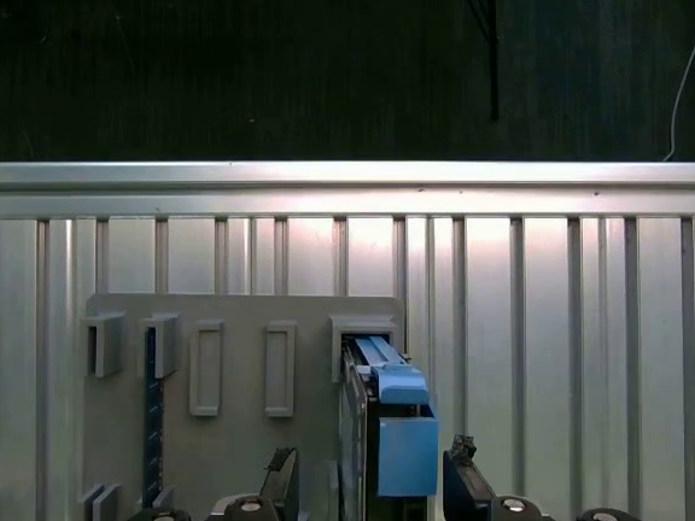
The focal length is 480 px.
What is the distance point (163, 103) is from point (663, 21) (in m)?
1.251

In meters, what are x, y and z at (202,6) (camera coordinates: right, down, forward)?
(-0.347, -0.606, 1.130)

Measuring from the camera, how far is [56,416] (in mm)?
308

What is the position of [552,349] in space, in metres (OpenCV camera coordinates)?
(0.138, 0.060, 0.322)

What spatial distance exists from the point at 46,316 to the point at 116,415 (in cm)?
8.1

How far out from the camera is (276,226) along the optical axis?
32.0cm

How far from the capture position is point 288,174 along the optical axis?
1.042 ft

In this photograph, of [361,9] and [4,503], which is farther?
[361,9]

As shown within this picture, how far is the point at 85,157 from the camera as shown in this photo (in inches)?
43.93

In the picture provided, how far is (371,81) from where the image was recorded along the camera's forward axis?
1143 millimetres

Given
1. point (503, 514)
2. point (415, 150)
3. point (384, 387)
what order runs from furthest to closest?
point (415, 150), point (384, 387), point (503, 514)

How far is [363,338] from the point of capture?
27.5cm

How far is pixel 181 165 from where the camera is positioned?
0.315 m

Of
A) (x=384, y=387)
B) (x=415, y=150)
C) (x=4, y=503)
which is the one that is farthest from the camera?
(x=415, y=150)

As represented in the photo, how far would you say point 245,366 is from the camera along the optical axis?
303 millimetres

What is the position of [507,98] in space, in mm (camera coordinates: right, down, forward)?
(389, -395, 1165)

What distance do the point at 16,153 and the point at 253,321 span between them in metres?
1.124

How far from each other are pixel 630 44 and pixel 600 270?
1.156 m

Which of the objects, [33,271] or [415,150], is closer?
[33,271]

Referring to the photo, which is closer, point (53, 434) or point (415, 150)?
point (53, 434)

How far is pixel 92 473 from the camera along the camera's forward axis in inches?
11.89

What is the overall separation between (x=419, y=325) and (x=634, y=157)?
1.120 meters

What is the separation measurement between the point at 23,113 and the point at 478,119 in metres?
1.087
